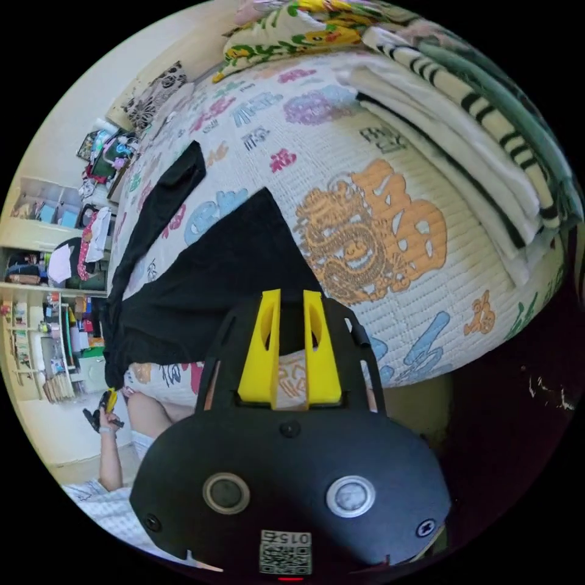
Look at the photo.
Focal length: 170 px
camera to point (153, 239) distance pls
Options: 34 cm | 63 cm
34 cm
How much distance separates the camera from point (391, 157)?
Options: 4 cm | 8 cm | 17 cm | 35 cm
17 cm
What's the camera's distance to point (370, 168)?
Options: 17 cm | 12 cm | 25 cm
17 cm
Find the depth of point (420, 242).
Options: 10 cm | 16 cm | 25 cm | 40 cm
16 cm
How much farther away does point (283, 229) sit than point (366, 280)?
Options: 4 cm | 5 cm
4 cm
